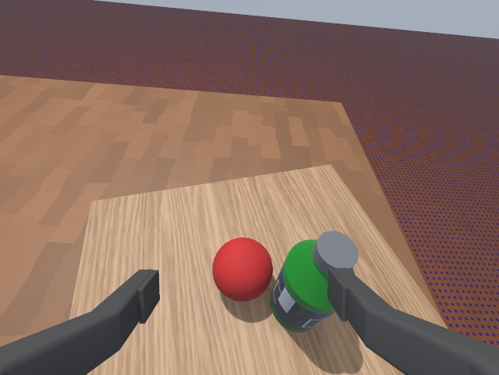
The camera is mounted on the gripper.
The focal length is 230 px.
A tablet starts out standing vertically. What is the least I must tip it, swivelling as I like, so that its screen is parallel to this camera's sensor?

49°.

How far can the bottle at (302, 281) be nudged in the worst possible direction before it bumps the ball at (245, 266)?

0.2 in.

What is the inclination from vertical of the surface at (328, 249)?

90°.

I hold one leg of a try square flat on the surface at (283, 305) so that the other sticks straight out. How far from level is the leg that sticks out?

0°.

